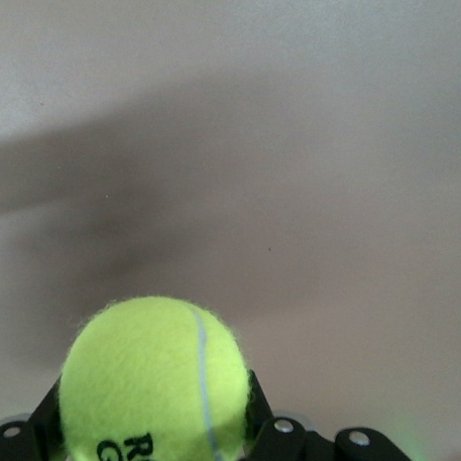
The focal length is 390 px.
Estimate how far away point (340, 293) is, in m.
0.421
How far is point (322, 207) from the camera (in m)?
0.380
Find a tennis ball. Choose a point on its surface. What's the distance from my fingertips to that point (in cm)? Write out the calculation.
Where the fingertips would meet: pixel (158, 385), depth ≈ 16.4 cm
Tennis ball: pixel (153, 390), depth ≈ 10.5 cm
Ahead = object depth − fingertip depth = 10.5 − 16.4 = -5.9 cm
Right of the fingertips ≈ 0.3 cm
Down from the fingertips ≈ -2.0 cm
Distance = √(ahead² + right² + down²) = √((-5.9)² + 0.3² + (-2.0)²) = 6.2 cm
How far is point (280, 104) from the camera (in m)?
0.343
